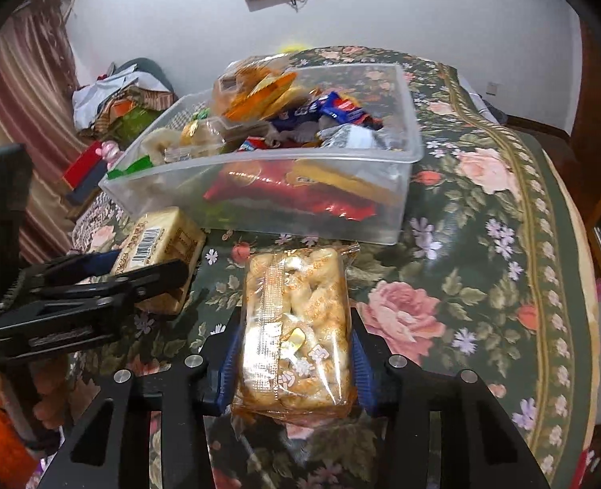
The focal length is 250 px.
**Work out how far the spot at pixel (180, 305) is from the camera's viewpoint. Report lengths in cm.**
15.5 centimeters

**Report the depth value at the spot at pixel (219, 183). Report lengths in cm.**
13.9 centimeters

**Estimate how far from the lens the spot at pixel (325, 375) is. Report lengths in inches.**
3.2 inches

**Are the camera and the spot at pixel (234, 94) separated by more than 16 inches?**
no

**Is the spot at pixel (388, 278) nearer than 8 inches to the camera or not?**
yes

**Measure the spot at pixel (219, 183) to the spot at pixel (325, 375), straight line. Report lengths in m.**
0.117 meters

